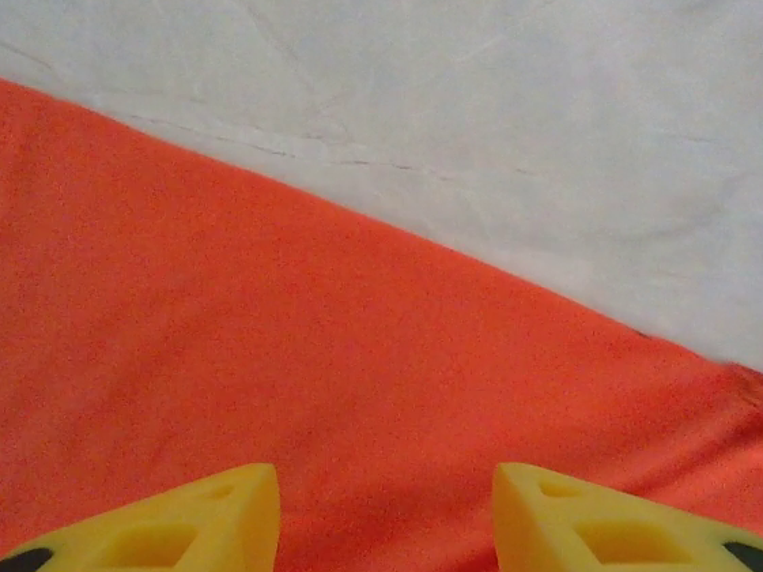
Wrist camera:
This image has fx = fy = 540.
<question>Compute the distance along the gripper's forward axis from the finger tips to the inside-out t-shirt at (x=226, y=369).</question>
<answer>6.7 centimeters.</answer>
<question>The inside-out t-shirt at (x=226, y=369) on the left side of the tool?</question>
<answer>Yes.</answer>
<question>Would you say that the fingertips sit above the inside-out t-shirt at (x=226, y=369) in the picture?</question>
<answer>No.</answer>
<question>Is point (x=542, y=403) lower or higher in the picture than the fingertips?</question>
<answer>Higher.</answer>
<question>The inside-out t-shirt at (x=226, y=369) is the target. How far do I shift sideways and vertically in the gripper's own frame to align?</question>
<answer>Left: 4.8 centimeters; down: 2.1 centimeters.</answer>
